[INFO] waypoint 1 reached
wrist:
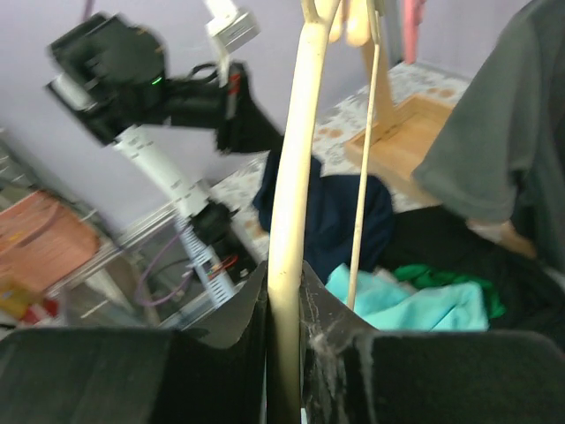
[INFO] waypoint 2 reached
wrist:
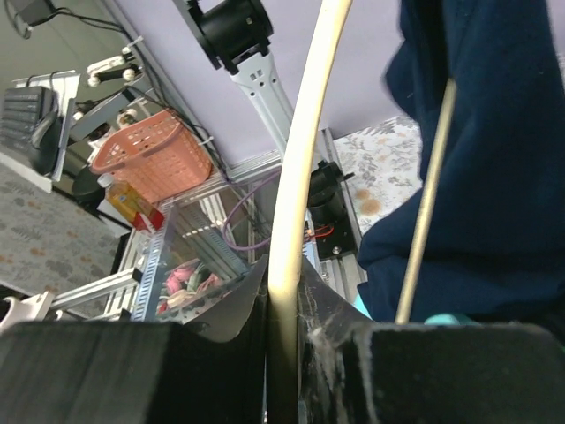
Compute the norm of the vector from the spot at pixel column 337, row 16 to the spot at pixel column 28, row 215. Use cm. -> 245.0
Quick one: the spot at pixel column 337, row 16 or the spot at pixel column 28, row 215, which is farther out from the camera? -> spot at pixel column 28, row 215
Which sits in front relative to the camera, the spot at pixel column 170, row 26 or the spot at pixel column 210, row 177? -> spot at pixel column 170, row 26
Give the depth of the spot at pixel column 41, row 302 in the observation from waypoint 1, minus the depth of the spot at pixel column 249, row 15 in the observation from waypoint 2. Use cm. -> 40.8
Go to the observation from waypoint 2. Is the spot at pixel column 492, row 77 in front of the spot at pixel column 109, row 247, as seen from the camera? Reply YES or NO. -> YES
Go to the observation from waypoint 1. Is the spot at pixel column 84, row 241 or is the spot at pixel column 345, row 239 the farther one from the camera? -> spot at pixel column 84, row 241
